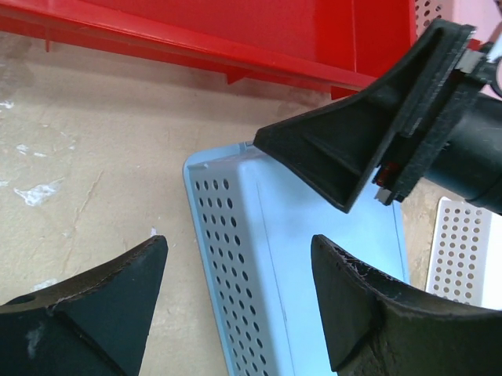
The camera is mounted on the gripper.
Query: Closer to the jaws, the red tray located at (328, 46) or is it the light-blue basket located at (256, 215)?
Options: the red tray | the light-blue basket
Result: the light-blue basket
